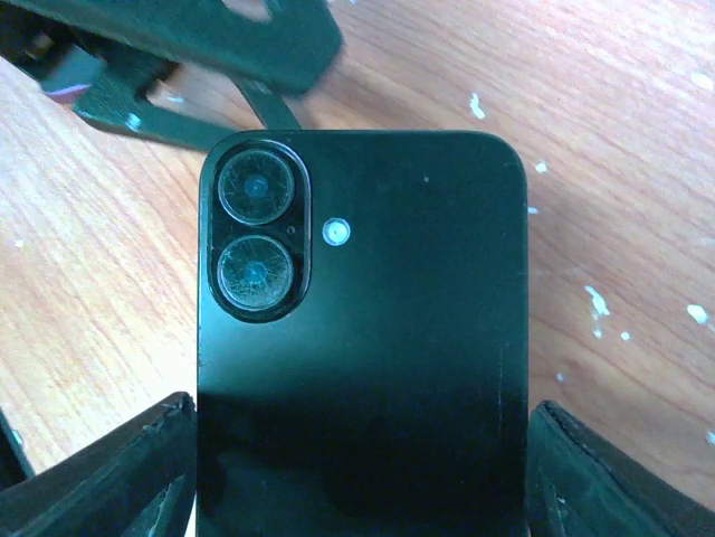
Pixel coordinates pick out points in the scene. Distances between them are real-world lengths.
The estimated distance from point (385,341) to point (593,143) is 10.9 centimeters.
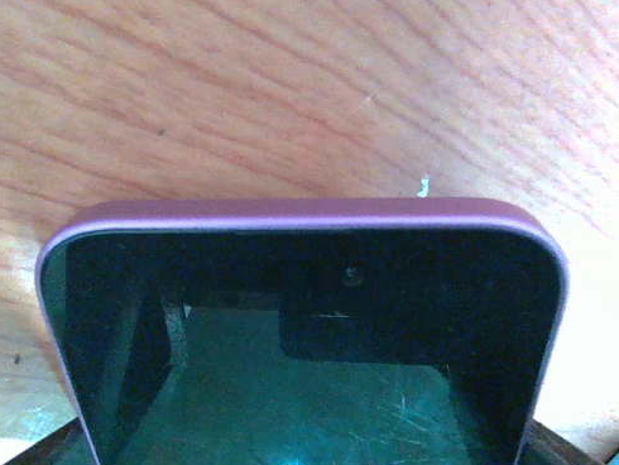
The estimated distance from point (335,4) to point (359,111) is 1.6 centimeters.
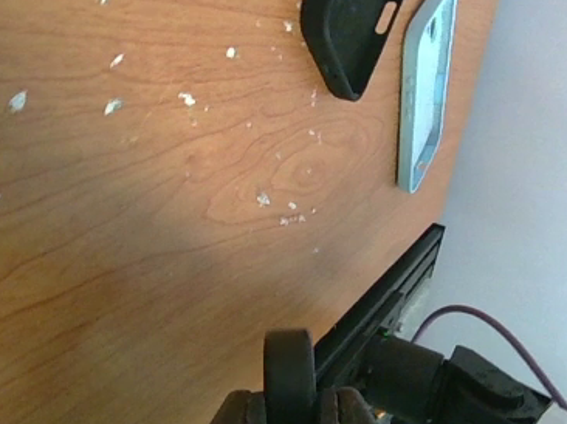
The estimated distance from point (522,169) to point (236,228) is 57.2 centimeters.
